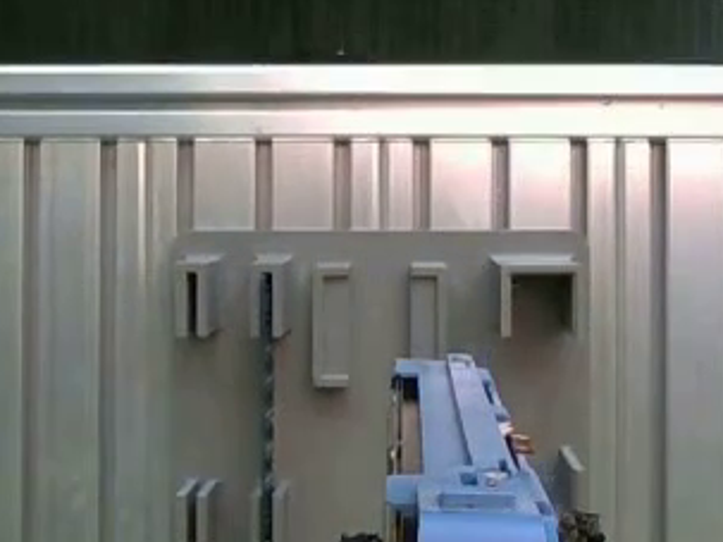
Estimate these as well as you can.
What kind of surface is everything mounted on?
Grooved, silvery metal surface
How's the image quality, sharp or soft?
A bit soft and low-res
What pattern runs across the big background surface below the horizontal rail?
It has parallel straight grooves running up and down the image.
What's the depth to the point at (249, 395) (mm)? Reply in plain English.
The distance between the lens and the point at (249, 395) is 477 mm.
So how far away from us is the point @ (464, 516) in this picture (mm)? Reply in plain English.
The point @ (464, 516) is at a depth of 137 mm.
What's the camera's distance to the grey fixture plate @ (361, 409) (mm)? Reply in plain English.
The distance between the lens and the grey fixture plate @ (361, 409) is 474 mm.
